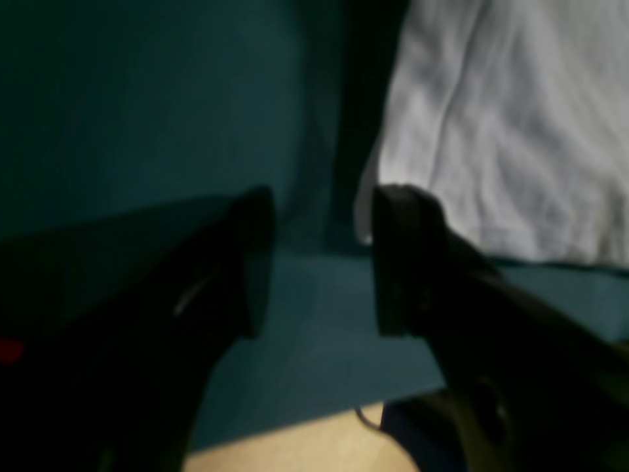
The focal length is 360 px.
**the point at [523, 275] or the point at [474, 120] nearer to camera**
the point at [474, 120]

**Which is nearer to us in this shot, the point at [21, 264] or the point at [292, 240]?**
the point at [21, 264]

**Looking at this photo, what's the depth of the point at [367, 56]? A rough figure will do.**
13 cm

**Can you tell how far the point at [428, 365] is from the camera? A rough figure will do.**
17 cm

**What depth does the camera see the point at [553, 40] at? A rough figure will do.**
18 cm

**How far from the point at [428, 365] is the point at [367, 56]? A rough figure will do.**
14 cm

